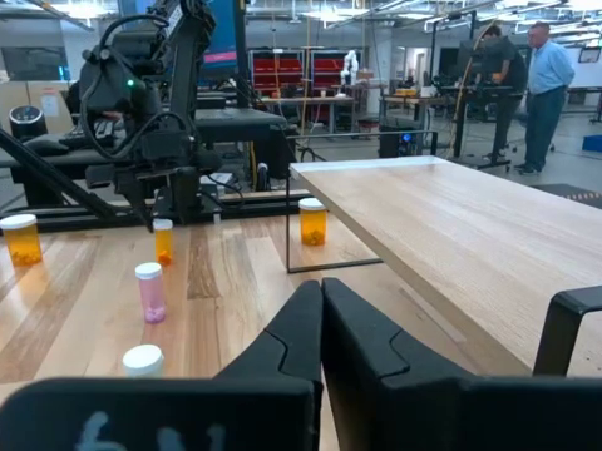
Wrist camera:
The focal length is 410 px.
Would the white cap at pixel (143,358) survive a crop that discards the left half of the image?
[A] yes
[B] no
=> B
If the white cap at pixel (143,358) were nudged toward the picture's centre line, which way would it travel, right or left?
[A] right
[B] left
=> A
